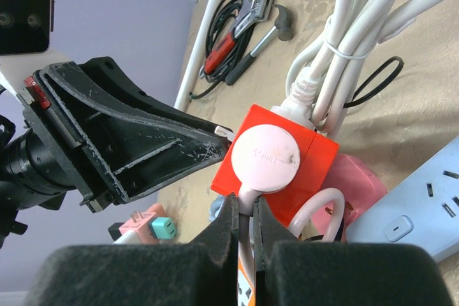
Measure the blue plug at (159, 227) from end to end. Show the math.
Actual size ≈ 5.2 cm
Edge pixels: (150, 227), (175, 227)
Size in the image = 175 − 150 = 25 px
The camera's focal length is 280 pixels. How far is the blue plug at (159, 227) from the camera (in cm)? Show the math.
Distance = focal length × actual size / size in the image = 280 × 5.2 / 25 = 58.2 cm
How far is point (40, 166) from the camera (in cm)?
19.7
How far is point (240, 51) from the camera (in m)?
0.456
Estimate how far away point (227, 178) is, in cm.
16.2
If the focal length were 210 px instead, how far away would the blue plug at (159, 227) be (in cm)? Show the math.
Distance = focal length × actual size / size in the image = 210 × 5.2 / 25 = 43.7 cm
